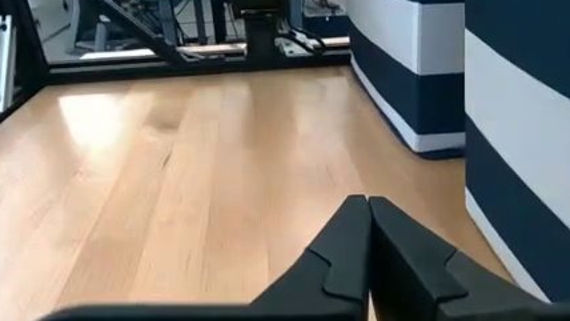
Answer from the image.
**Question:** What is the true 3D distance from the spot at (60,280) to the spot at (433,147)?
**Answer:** roughly 33.3 centimetres

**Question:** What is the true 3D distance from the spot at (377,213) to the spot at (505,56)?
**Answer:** roughly 20.5 centimetres

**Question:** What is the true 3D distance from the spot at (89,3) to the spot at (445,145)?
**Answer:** roughly 61.4 centimetres

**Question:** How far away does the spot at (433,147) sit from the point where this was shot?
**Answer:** roughly 41.2 centimetres

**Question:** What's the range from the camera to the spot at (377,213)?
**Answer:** roughly 9.2 centimetres

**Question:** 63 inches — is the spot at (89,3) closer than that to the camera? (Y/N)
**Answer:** Y

